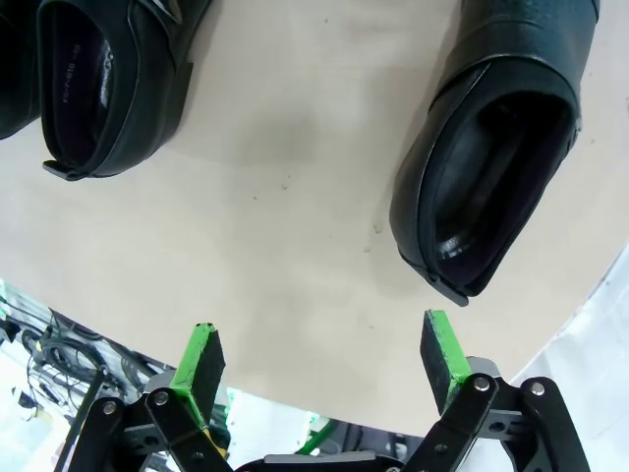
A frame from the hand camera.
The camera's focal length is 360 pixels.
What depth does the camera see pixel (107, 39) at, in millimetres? 133 millimetres.
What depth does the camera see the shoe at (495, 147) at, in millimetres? 182 millimetres.
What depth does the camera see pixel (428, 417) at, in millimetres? 400 millimetres.
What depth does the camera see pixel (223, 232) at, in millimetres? 292 millimetres.
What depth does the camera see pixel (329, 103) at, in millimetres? 223 millimetres.
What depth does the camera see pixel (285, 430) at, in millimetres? 569 millimetres.
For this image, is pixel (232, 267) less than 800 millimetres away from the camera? Yes.
